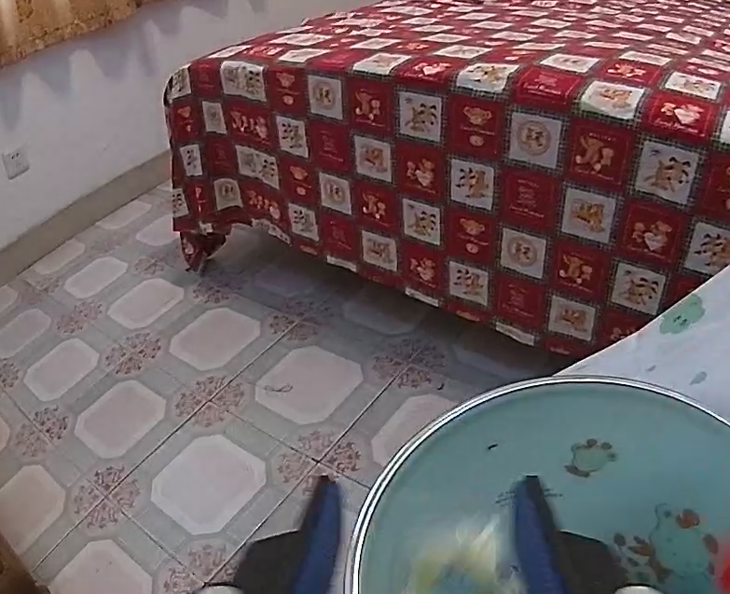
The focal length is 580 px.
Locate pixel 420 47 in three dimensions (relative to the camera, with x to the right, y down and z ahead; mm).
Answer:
(88, -444, 948)

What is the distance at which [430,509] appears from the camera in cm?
27.7

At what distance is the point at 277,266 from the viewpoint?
1519 mm

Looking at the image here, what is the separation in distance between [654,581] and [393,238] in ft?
2.671

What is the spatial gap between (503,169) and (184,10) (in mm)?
1717

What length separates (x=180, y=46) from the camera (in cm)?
201.1

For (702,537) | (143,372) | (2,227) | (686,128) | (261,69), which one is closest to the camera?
(702,537)

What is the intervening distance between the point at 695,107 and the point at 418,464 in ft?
2.095

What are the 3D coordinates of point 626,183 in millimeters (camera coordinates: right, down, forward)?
(347, -160, 710)

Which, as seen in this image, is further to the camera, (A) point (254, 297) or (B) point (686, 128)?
(A) point (254, 297)

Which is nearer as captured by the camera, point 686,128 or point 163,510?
point 686,128

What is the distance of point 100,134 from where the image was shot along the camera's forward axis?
6.157ft

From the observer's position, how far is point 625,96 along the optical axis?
67.7cm

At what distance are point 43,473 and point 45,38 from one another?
4.347 ft

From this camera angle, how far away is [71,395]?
1216 mm

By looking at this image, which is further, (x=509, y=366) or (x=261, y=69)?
(x=509, y=366)

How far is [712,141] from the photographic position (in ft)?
1.962

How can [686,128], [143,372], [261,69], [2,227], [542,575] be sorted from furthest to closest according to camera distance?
[2,227] > [143,372] > [261,69] > [686,128] > [542,575]

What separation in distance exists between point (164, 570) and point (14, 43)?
1551mm

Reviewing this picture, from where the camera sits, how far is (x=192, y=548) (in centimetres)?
87.3

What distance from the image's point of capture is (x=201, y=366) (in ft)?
4.079

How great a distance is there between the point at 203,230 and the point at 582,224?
3.100ft

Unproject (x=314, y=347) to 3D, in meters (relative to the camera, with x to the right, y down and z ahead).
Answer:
(-0.110, 0.108, 1.247)
